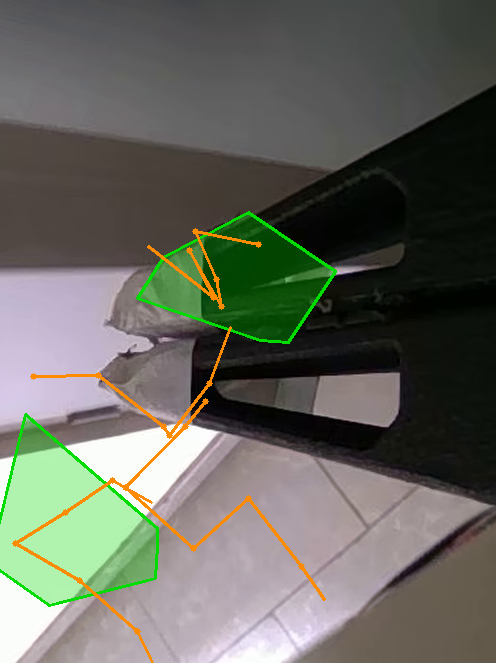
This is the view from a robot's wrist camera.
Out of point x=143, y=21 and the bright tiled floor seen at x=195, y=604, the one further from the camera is the bright tiled floor seen at x=195, y=604.
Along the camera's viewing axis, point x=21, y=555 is 1.45 m out.
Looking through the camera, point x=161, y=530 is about 1.84 m away.
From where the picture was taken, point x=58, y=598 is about 1.78 m away.
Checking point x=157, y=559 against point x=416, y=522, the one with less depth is point x=416, y=522.
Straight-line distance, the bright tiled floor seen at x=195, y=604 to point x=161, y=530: 0.18 m.
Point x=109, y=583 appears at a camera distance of 1.94 m.
